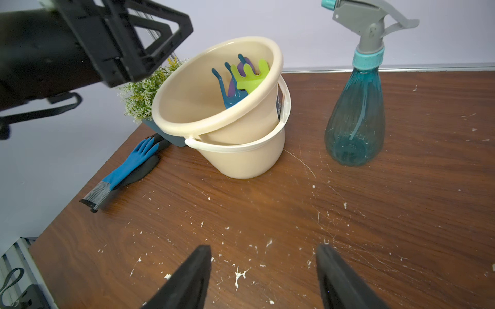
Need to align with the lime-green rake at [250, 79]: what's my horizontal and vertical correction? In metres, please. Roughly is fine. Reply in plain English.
The end effector points straight at the lime-green rake at [250, 79] after shifting 0.01 m left and 0.06 m up.
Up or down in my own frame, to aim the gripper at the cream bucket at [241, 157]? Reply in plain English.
In the gripper frame, pointing straight at the cream bucket at [241, 157] requires the gripper to move down.
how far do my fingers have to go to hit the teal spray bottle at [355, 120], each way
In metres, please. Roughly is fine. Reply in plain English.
The gripper-frame move from the fingertips to the teal spray bottle at [355, 120] is 0.14 m right, 0.02 m up and 0.18 m forward.
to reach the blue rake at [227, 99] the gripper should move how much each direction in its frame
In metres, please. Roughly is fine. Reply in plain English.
Relative to the gripper's fingertips, the blue rake at [227, 99] is positioned 0.06 m left, 0.03 m up and 0.30 m forward.
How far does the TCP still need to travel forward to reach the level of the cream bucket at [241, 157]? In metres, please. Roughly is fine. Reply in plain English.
Projected onto the approach axis, the distance from the fingertips to the cream bucket at [241, 157] comes to 0.20 m.
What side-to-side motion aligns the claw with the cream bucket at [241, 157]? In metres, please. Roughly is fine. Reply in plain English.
I need to move sideways to line up with the cream bucket at [241, 157], and the move is 0.03 m left.
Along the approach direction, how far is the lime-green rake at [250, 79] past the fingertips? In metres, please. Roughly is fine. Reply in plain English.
Ignoring sideways offset, the lime-green rake at [250, 79] is ahead of the fingertips along the approach axis by 0.29 m.
